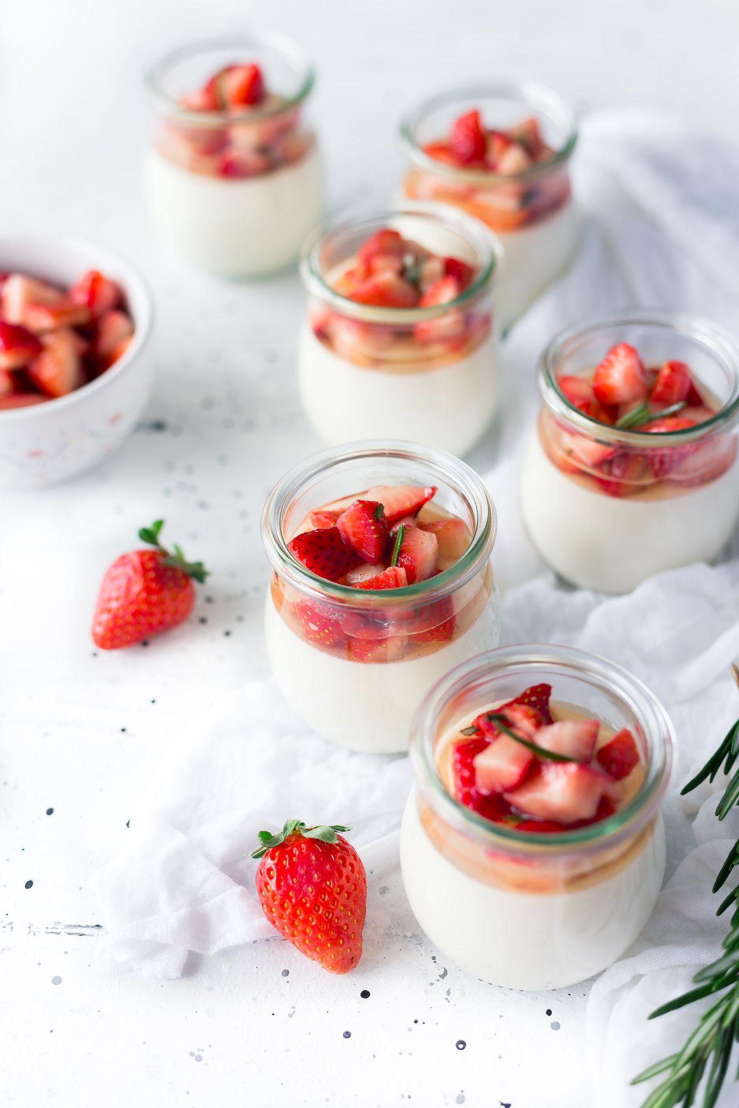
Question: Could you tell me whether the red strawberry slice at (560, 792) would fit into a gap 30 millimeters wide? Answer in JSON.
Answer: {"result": true}

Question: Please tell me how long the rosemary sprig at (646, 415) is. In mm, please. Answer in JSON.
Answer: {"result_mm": 23}

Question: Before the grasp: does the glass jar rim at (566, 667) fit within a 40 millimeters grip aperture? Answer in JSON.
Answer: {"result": false}

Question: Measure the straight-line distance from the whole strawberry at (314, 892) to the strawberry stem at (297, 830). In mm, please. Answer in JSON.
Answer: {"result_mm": 18}

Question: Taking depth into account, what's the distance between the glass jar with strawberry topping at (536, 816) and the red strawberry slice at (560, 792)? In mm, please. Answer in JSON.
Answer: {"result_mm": 11}

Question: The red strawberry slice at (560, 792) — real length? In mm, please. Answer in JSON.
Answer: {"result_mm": 27}

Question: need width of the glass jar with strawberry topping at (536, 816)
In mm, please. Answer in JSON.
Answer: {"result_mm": 69}

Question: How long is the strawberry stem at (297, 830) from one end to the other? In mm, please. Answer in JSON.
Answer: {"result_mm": 29}

